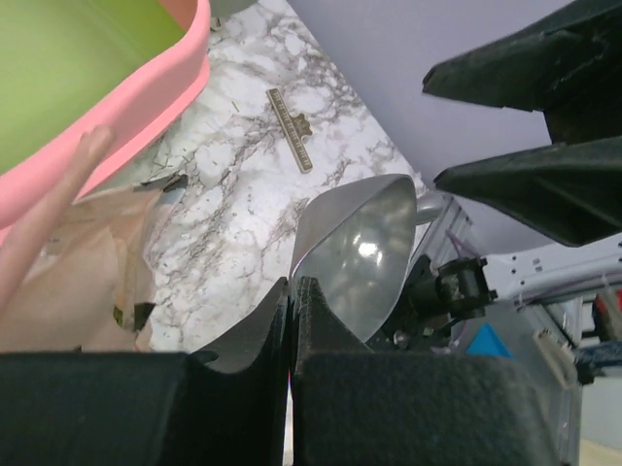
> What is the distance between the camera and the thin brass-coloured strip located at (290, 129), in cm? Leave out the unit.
60.7
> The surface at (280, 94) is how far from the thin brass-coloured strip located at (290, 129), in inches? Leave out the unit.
2.6
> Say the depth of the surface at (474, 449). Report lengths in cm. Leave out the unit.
2.9
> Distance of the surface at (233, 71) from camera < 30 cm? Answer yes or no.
no
